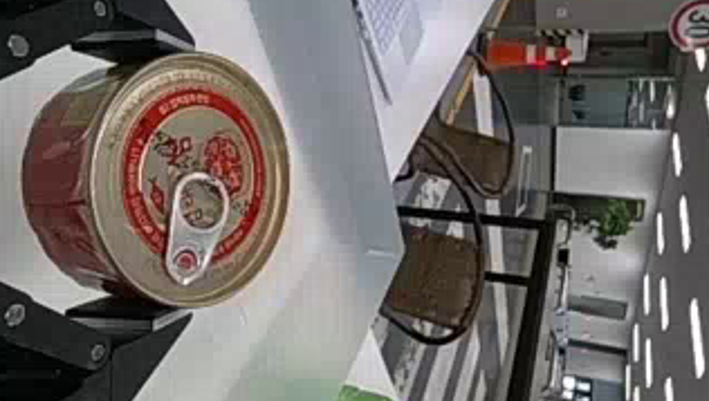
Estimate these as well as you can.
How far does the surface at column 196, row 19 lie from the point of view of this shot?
About 27 cm from the camera.
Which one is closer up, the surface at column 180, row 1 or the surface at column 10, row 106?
Going with the surface at column 10, row 106.
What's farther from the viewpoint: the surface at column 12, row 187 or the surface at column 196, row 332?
It would be the surface at column 196, row 332.
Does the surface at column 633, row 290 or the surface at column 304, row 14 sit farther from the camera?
The surface at column 633, row 290, I'd say.
